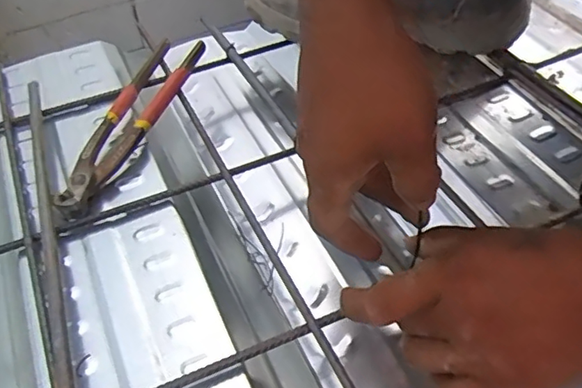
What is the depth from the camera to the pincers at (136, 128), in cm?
47.0
